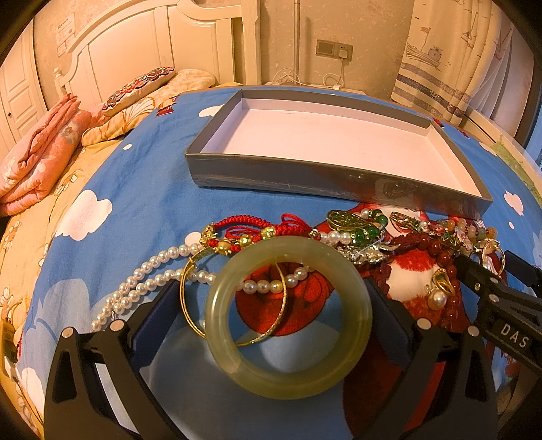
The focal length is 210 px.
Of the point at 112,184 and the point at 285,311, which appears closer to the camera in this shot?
the point at 285,311

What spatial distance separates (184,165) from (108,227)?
0.300ft

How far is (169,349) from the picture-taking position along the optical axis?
88 millimetres

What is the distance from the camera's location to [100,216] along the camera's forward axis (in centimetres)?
14.4

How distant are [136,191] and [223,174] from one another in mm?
90

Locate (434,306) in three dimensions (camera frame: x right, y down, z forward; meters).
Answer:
(0.101, 0.051, 0.091)

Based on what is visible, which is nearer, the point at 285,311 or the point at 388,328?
the point at 388,328

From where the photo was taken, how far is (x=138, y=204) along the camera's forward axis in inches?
6.03

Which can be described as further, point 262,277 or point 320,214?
point 320,214

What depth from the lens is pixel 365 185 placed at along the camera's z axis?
0.450 ft

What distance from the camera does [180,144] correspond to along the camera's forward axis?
0.678 feet

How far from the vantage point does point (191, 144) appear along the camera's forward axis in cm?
14.7

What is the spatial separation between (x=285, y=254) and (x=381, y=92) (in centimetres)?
115.3

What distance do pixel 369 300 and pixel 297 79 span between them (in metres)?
1.031

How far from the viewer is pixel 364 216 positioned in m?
0.131

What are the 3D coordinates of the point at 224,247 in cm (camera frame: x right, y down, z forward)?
(-2.6, 1.4, 11.8)

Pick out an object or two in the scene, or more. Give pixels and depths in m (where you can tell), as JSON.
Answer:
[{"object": "pearl necklace", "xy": [148, 281]}, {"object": "patterned pillow", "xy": [139, 88], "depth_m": 0.564}, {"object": "empty grey tray", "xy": [305, 176], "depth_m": 0.141}, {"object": "red cord bracelet", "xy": [244, 223]}, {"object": "thin gold bangle", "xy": [190, 298]}, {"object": "pale green jade bangle", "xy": [288, 376]}]

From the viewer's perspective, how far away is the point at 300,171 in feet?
0.452
